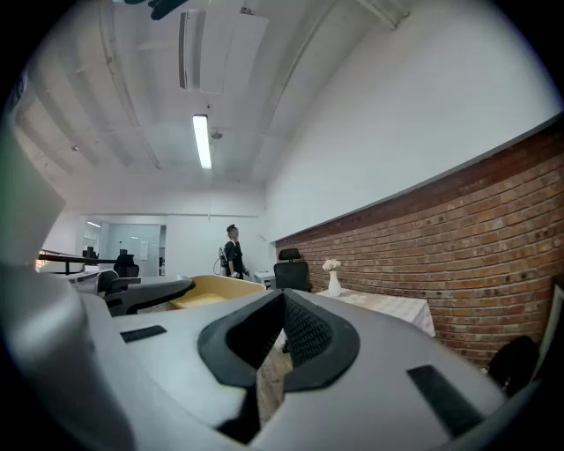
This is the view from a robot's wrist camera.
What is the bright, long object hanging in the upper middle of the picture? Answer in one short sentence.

It is a ceiling light.

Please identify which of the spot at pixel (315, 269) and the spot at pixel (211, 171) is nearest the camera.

The spot at pixel (315, 269).

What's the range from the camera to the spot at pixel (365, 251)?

About 109 cm.

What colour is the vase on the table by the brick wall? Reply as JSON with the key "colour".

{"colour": "white"}

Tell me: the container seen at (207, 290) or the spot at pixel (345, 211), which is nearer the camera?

The container seen at (207, 290).

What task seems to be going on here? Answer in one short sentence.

No clear task can be made out, as the gripper isn't holding anything and a person is just standing in the room.

